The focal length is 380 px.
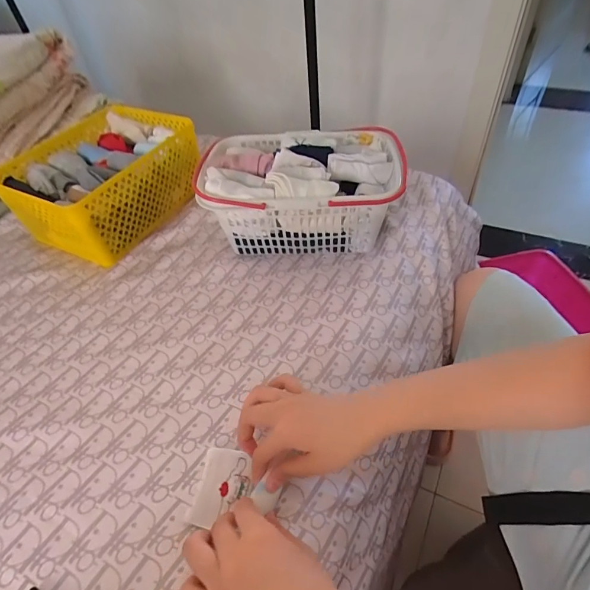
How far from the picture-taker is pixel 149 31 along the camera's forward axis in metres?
1.316

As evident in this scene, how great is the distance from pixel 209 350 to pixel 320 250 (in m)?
0.219

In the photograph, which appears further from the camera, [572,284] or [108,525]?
[572,284]

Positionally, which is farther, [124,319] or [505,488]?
[124,319]

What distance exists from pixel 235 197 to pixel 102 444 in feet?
1.060

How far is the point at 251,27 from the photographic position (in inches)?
41.25

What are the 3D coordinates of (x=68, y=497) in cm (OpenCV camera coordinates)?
(-22.2, 20.0, 37.4)

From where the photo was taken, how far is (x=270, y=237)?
551mm

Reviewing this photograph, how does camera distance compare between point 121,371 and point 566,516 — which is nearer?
point 566,516

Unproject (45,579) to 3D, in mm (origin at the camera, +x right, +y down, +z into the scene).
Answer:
(-218, 249, 329)

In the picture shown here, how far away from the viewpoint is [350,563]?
1.182 feet

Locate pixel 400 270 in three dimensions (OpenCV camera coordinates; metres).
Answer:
(0.151, -0.034, 0.547)

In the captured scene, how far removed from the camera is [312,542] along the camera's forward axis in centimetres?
34.7

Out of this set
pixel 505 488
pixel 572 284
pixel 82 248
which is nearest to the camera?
pixel 505 488

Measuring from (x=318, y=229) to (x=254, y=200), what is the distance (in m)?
0.097

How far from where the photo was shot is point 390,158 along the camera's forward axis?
0.542 m

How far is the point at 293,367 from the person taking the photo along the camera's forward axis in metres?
0.454

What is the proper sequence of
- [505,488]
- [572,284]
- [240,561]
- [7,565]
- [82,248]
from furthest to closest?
1. [572,284]
2. [82,248]
3. [505,488]
4. [7,565]
5. [240,561]

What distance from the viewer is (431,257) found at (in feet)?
1.889

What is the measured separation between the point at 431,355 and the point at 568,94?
6.192ft

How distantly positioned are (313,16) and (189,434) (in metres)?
0.809

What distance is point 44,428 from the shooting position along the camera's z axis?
0.427m

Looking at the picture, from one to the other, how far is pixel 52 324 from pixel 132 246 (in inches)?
6.61
